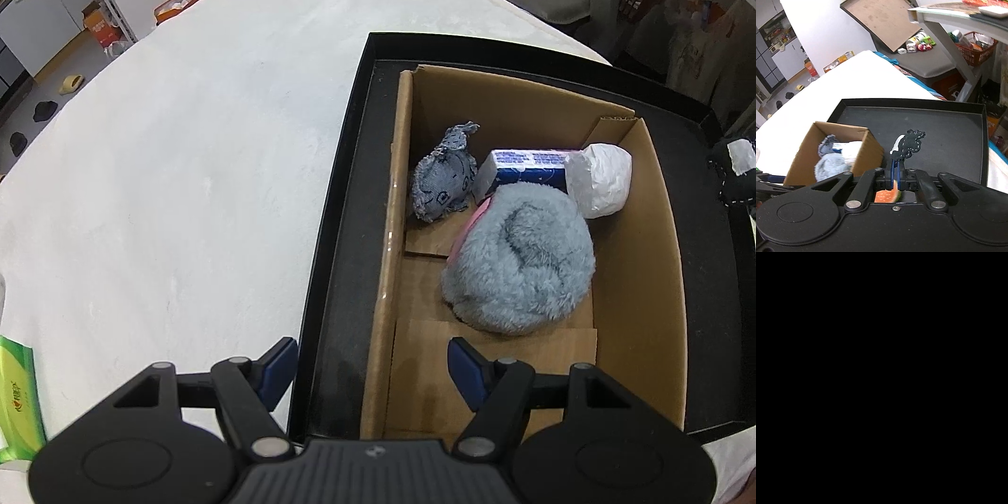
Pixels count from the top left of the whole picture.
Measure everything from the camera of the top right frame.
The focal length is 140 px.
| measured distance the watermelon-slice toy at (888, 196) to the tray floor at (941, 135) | 169 millimeters |
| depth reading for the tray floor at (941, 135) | 294 millimeters |
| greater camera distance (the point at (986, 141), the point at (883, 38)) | the point at (883, 38) |
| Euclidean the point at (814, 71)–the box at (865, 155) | 2225 millimeters |
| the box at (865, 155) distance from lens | 238 millimeters |
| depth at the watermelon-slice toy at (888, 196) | 232 millimeters |
